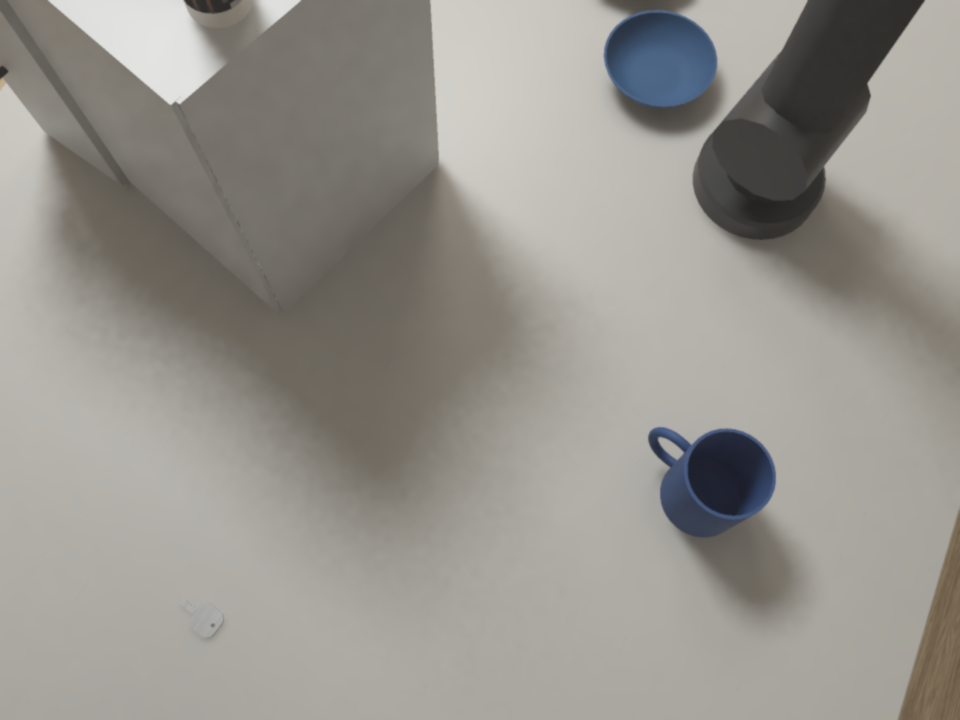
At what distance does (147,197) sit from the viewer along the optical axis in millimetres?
1039

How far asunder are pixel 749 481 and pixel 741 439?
6.5cm

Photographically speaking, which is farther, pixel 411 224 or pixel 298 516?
pixel 411 224

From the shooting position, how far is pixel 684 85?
3.567 ft

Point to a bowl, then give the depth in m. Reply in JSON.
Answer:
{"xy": [660, 58], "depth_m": 1.100}

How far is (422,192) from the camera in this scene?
3.428 feet

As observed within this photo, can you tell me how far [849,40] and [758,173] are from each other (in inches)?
7.61

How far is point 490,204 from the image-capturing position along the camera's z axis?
40.99 inches

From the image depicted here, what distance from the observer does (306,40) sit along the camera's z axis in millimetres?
701

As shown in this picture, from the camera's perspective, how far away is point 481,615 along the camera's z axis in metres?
0.900

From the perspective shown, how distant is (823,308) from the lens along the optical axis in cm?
100.6

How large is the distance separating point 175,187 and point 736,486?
60.8 centimetres

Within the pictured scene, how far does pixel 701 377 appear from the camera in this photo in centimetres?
98.0

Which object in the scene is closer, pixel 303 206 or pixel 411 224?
pixel 303 206

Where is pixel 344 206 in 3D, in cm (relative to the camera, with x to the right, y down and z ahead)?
(-13.5, -15.2, 93.9)

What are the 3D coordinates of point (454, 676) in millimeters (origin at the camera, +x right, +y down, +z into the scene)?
(-24, 295, 882)

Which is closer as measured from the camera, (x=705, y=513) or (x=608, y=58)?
(x=705, y=513)

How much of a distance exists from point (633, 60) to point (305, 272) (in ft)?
1.506
